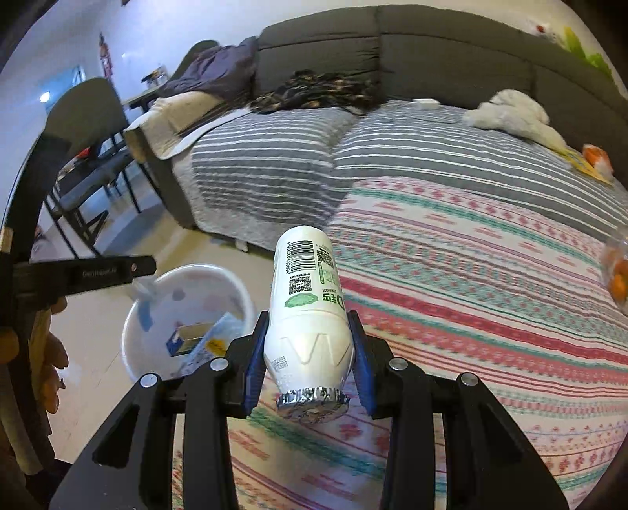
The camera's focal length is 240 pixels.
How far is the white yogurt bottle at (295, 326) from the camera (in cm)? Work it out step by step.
Real size ≈ 3.4 cm
Endpoints: (266, 333), (346, 316)
Apparent size = √((346 − 266)² + (333 − 316)²) = 82 px
Depth = focal length × real size ÷ apparent size = 240 × 3.4 ÷ 82 = 10.0 cm
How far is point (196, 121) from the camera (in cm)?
69.8
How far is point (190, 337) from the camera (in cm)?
31.9
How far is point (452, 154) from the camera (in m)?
0.323
